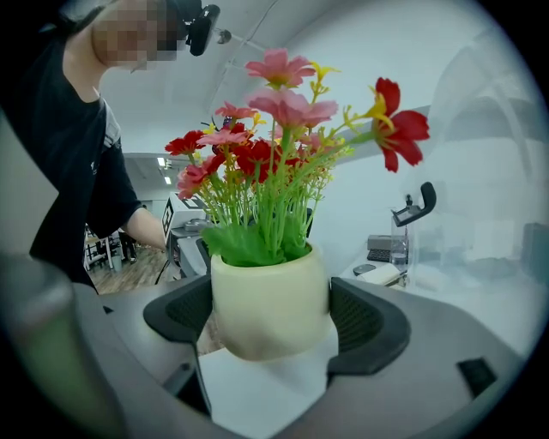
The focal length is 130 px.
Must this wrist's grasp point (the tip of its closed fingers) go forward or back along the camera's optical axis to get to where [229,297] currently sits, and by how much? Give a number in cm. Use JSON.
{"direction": "back", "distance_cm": 4.5}

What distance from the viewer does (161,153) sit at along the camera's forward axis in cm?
167.7

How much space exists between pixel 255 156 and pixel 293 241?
6.0cm

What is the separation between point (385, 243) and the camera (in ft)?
1.78

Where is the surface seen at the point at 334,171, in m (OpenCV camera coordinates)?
(0.480, -0.350, 0.905)

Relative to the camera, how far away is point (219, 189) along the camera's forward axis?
79 mm

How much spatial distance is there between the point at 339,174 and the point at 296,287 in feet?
3.33

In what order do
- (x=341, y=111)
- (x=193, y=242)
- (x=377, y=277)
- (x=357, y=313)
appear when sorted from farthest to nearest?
1. (x=341, y=111)
2. (x=377, y=277)
3. (x=193, y=242)
4. (x=357, y=313)

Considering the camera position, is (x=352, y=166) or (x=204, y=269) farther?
(x=352, y=166)

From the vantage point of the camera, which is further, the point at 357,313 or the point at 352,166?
the point at 352,166

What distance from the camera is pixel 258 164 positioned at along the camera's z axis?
0.07 meters

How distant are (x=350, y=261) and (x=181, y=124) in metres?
3.15

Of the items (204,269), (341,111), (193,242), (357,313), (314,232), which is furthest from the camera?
(314,232)

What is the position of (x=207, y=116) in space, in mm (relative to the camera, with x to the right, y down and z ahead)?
(-1287, -2013, 2042)

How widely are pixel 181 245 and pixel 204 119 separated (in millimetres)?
2976

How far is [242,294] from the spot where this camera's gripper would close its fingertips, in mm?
50

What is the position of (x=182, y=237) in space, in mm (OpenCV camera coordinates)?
(-121, 28, 154)

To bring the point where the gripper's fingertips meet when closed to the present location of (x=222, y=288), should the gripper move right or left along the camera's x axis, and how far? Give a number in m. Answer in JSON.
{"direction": "left", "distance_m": 0.020}

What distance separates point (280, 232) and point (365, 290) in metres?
0.06

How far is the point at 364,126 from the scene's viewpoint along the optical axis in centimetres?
58.1

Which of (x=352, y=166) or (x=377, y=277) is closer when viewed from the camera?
(x=377, y=277)

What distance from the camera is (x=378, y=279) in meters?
0.31

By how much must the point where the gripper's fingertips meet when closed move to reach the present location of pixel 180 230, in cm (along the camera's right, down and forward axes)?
(-12.9, -3.3, 6.3)

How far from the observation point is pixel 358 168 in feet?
2.49

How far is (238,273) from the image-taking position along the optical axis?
0.201ft

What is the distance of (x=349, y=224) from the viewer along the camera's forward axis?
2.744 ft

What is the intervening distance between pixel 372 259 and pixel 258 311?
2.126 ft
